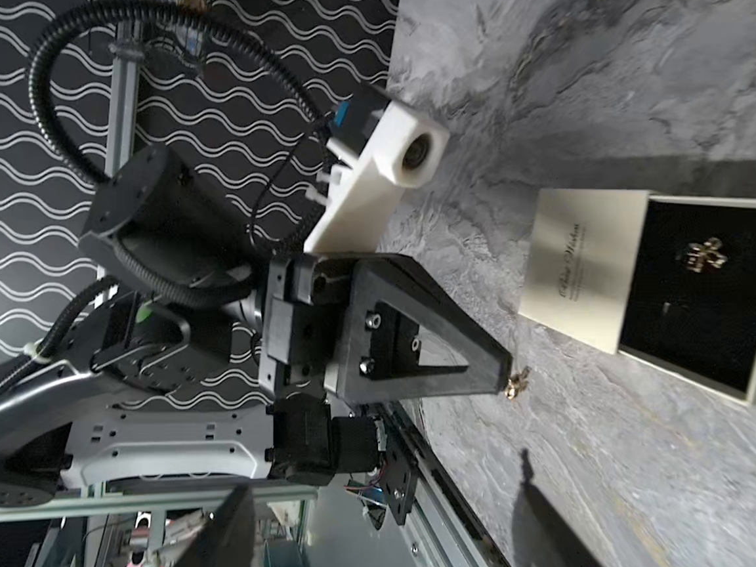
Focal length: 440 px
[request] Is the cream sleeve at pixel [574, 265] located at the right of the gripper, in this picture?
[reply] Yep
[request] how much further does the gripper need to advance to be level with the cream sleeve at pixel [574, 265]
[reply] Still 16.1 cm.
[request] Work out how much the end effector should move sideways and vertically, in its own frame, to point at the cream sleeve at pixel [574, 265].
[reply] It's 10.5 cm to the right and 2.6 cm down in the gripper's frame.
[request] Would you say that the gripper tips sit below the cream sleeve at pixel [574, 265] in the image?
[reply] Yep.
